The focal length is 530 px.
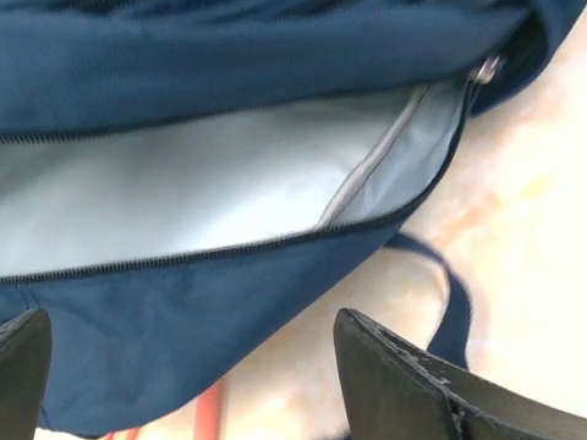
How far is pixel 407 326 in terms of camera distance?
26.7cm

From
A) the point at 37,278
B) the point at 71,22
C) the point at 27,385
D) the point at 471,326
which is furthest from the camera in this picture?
the point at 471,326

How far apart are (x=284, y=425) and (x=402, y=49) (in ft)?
0.591

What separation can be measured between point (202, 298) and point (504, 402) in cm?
11.9

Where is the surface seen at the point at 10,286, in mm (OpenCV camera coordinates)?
(-109, 26, 189)

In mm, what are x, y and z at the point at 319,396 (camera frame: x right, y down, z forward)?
(12, 88, 264)

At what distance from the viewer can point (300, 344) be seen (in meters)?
0.279

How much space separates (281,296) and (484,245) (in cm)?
12.8

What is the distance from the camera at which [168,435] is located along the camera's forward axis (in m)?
0.277

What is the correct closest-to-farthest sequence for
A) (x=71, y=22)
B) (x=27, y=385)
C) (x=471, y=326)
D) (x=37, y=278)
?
1. (x=27, y=385)
2. (x=71, y=22)
3. (x=37, y=278)
4. (x=471, y=326)

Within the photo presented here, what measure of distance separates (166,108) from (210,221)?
0.104 meters

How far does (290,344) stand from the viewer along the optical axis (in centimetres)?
28.0

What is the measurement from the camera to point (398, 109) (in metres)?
0.258

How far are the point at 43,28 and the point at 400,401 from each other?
13.6 cm

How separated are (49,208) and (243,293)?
14.8cm

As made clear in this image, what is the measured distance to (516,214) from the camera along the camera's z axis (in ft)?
0.906

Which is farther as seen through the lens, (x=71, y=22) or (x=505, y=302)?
(x=505, y=302)

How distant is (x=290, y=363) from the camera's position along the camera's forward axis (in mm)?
276

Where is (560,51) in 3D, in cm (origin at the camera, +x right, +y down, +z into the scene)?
(13.9, -8.9, 30.9)

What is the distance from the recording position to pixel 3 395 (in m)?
0.100

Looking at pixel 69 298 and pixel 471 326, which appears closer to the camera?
pixel 69 298

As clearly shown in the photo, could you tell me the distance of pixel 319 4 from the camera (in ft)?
0.633

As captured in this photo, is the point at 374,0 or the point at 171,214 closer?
the point at 374,0
